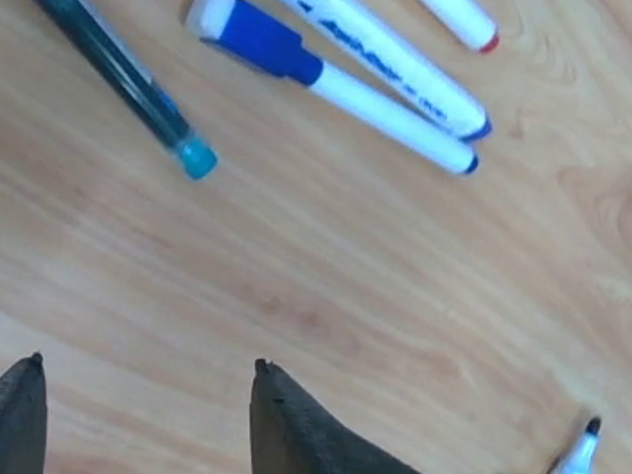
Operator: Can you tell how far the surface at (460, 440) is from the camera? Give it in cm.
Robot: 31.4cm.
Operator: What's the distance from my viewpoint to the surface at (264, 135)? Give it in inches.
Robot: 9.0in.
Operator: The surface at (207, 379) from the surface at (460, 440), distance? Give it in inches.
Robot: 4.7in.
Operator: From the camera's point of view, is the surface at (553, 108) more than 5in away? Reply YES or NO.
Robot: YES.
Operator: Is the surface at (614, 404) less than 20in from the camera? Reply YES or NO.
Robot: YES.
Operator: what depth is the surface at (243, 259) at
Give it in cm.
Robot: 23.6cm.
